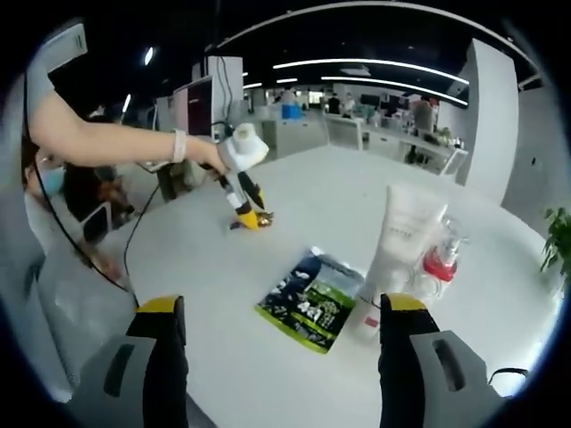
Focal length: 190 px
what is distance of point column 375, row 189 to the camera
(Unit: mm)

561 millimeters

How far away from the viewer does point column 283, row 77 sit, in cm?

406.5 centimeters

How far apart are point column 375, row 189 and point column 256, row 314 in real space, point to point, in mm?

519 millimeters

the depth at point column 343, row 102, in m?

3.959 meters

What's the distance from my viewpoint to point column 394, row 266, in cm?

15.7 centimeters

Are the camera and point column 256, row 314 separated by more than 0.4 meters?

no

